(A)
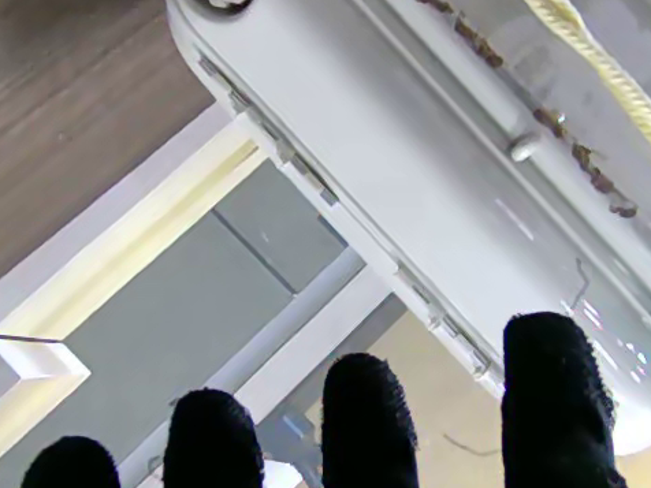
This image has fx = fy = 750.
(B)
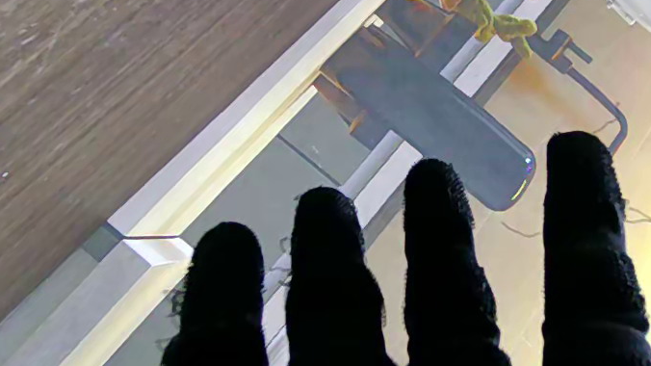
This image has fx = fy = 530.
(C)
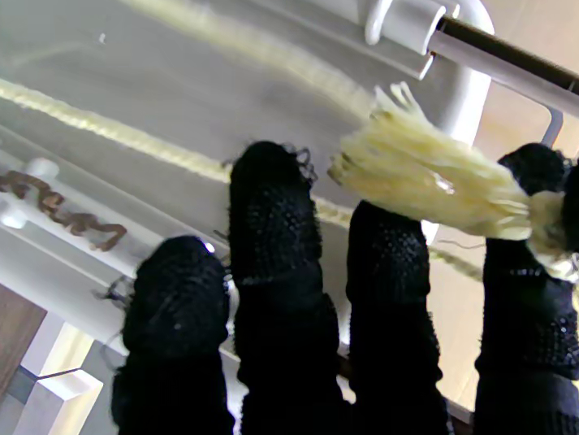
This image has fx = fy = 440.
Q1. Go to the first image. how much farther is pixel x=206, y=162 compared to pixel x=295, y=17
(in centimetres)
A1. ~29 centimeters

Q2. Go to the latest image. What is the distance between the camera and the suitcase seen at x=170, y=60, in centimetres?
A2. ~17 centimeters

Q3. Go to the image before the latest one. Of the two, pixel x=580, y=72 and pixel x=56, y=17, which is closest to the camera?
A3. Pixel x=56, y=17

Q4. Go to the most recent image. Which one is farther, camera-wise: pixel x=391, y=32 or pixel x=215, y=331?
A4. Pixel x=391, y=32

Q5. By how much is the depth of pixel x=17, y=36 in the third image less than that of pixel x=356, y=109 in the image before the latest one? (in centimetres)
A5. 39 centimeters

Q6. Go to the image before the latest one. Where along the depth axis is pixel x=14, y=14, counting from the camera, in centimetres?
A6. ~25 centimeters

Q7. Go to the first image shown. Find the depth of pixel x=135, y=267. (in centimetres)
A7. ~56 centimeters

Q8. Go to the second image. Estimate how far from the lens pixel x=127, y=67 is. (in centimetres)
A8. ~37 centimeters

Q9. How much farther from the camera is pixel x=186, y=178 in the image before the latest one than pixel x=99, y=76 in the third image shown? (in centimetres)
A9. 41 centimeters

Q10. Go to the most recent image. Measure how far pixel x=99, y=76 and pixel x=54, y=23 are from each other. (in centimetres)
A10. ~3 centimeters

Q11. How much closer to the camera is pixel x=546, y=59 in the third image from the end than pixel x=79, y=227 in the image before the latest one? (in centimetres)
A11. 27 centimeters

